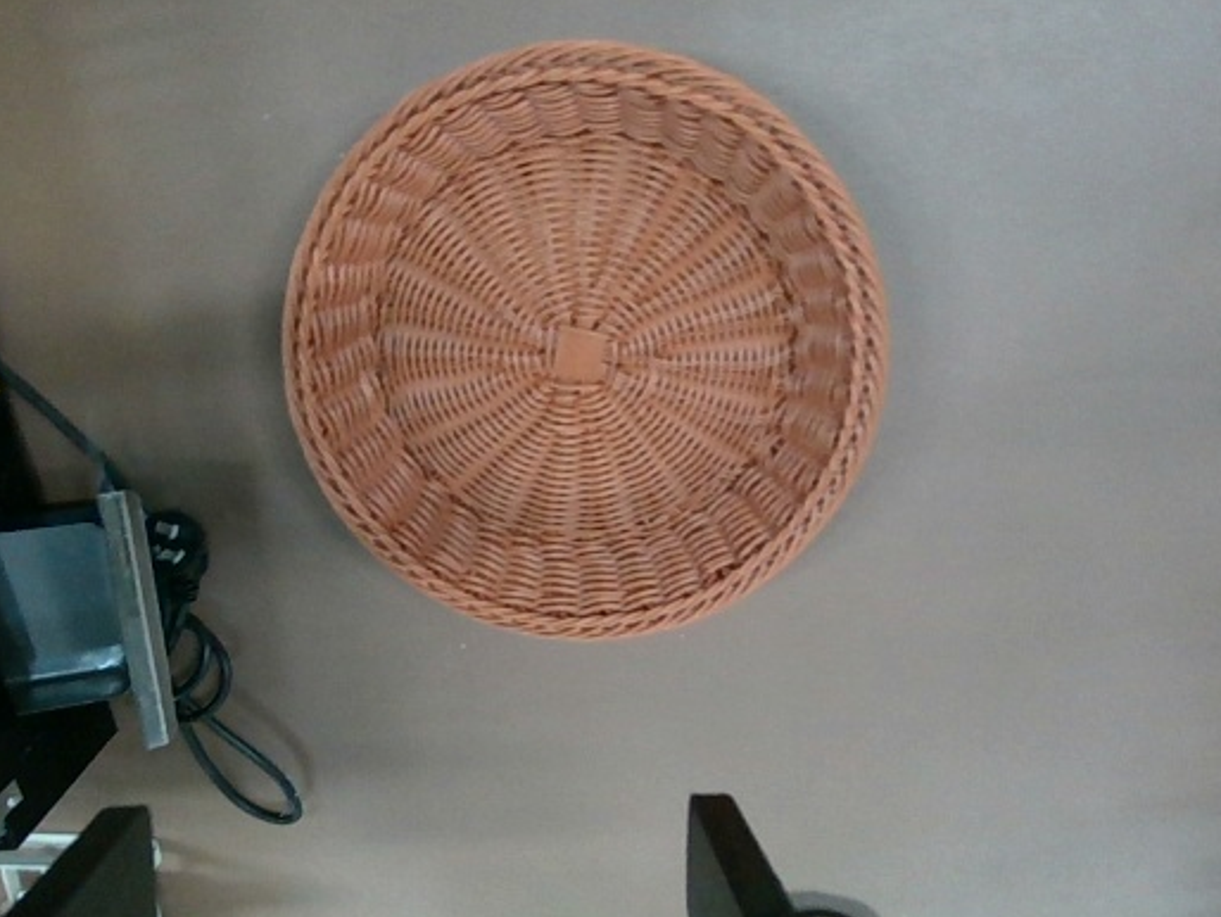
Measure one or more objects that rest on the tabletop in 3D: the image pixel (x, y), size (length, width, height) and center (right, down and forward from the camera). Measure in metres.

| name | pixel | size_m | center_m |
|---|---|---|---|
| round wicker basket | [580, 338] | [0.281, 0.280, 0.059] | [-0.016, -0.050, 0.474] |

